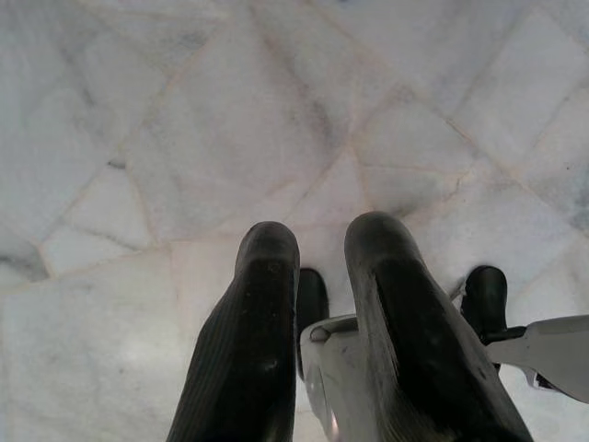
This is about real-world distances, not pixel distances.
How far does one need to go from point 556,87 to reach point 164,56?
0.694 m

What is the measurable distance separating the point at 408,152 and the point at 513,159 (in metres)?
0.190

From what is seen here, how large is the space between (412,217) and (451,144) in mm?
146

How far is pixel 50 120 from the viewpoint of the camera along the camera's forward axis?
64.9 centimetres

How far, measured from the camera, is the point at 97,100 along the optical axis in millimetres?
648

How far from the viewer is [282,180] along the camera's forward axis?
2.119 feet

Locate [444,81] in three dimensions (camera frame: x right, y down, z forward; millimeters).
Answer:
(256, -246, 650)

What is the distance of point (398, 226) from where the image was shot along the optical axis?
0.324 ft

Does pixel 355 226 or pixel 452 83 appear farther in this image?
pixel 452 83

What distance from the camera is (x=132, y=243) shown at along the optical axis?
64.6 cm

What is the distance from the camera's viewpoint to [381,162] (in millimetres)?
648

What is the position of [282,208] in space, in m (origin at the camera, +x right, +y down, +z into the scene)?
(-0.025, -0.023, 0.646)

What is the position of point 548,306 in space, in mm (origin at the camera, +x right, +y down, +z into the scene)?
(445, 149, 656)

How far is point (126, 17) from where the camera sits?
2.128ft

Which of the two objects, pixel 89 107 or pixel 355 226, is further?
pixel 89 107

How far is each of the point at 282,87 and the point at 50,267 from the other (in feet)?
1.678

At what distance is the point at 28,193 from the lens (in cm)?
64.8

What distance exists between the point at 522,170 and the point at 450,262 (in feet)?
0.680

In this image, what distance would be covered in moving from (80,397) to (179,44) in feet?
2.094

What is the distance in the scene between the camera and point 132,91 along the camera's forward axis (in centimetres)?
64.7
